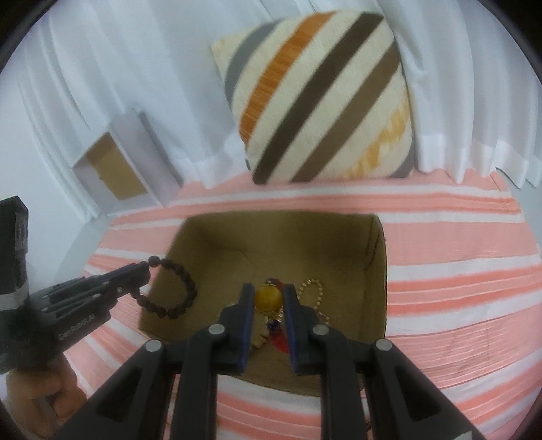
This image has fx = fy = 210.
> Please tell me whether the spot at pixel (111, 340) or the spot at pixel (227, 115) is farther from the camera. Format: JSON
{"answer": "spot at pixel (227, 115)"}
> For the log: distance between the spot at pixel (358, 215) and the spot at pixel (167, 325)? Give it in centimeters. Format: JSON
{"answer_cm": 30.9}
> What's the depth to the spot at pixel (414, 254)? Give it in centimeters. Format: JSON
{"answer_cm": 26.1}
> Estimate the camera's range to the spot at pixel (329, 267). Give it in centimeters. Format: JSON
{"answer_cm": 28.7}
> Quick check: how far is the spot at pixel (111, 340) from the spot at pixel (227, 115)? Give it in centimeters. Format: JSON
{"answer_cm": 57.7}
> how far the spot at pixel (414, 254) from the spot at pixel (224, 71)
Give it in centimeters. Format: JSON
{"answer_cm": 50.1}
> Which would the camera see as farther away: the spot at pixel (224, 71) or the spot at pixel (358, 215)? Format: JSON
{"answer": "spot at pixel (224, 71)"}
> Estimate the distance between the camera and the spot at pixel (167, 325). Give it in centimeters. Format: JSON
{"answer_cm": 27.1}
